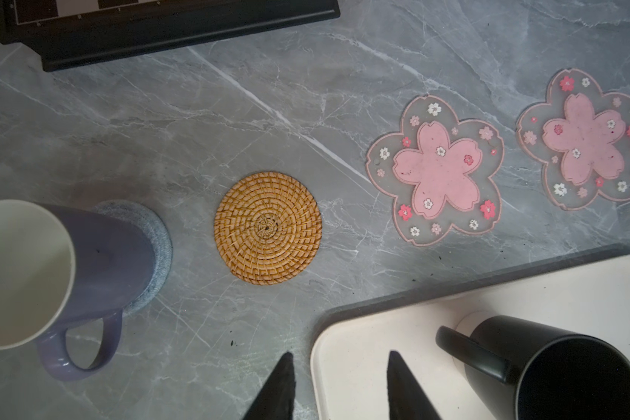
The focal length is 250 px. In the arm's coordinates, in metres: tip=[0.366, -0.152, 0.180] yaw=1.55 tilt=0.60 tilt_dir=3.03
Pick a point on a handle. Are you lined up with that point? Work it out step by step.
Handle: pixel (452, 342)
Spot straight below the gripper: (329, 298)
Gap right in the image ≈ 0.088 m
Gap up in the image ≈ -0.019 m
Image right, in the arm's axes = (cos(yaw), sin(yaw)) = (cos(1.55), sin(1.55)) = (0.021, 1.000)
Image up, in the arm's axes = (-sin(yaw), cos(yaw)) = (-1.000, 0.021)
Move = gap right × image right + gap up × image up = 0.088 × (0.021, 1.000) + (-0.019) × (-1.000, 0.021) = (0.021, 0.088) m
New position = tip + move = (0.366, -0.152) + (0.021, 0.088) = (0.387, -0.064) m
Distance to move = √(0.021² + 0.088²) = 0.090 m
Lined up (within 0.02 m)? 0.090 ≥ 0.02, so no
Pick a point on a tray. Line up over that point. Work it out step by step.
Tray: pixel (608, 299)
Spot straight below the gripper: (329, 298)
Gap right in the image ≈ 0.299 m
Gap up in the image ≈ -0.006 m
Image right, in the arm's axes = (cos(yaw), sin(yaw)) = (cos(1.55), sin(1.55)) = (0.021, 1.000)
Image up, in the arm's axes = (-sin(yaw), cos(yaw)) = (-1.000, 0.021)
Move = gap right × image right + gap up × image up = 0.299 × (0.021, 1.000) + (-0.006) × (-1.000, 0.021) = (0.012, 0.299) m
New position = tip + move = (0.366, -0.152) + (0.012, 0.299) = (0.378, 0.147) m
Distance to move = √(0.012² + 0.299²) = 0.299 m
Lined up before moving (within 0.02 m)? 0.299 ≥ 0.02, so no
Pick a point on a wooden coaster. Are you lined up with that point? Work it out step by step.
Wooden coaster: pixel (268, 223)
Spot straight below the gripper: (329, 298)
Gap right in the image ≈ -0.061 m
Gap up in the image ≈ 0.071 m
Image right, in the arm's axes = (cos(yaw), sin(yaw)) = (cos(1.55), sin(1.55)) = (0.021, 1.000)
Image up, in the arm's axes = (-sin(yaw), cos(yaw)) = (-1.000, 0.021)
Move = gap right × image right + gap up × image up = -0.061 × (0.021, 1.000) + 0.071 × (-1.000, 0.021) = (-0.072, -0.060) m
New position = tip + move = (0.366, -0.152) + (-0.072, -0.060) = (0.294, -0.212) m
Distance to move = √((-0.072)² + (-0.060)²) = 0.094 m
Lined up (within 0.02 m)? 0.094 ≥ 0.02, so no
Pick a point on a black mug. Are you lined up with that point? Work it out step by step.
Black mug: pixel (558, 385)
Spot straight below the gripper: (329, 298)
Gap right in the image ≈ 0.187 m
Gap up in the image ≈ -0.061 m
Image right, in the arm's axes = (cos(yaw), sin(yaw)) = (cos(1.55), sin(1.55)) = (0.021, 1.000)
Image up, in the arm's axes = (-sin(yaw), cos(yaw)) = (-1.000, 0.021)
Move = gap right × image right + gap up × image up = 0.187 × (0.021, 1.000) + (-0.061) × (-1.000, 0.021) = (0.065, 0.186) m
New position = tip + move = (0.366, -0.152) + (0.065, 0.186) = (0.431, 0.034) m
Distance to move = √(0.065² + 0.186²) = 0.197 m
Lined up (within 0.02 m)? 0.197 ≥ 0.02, so no
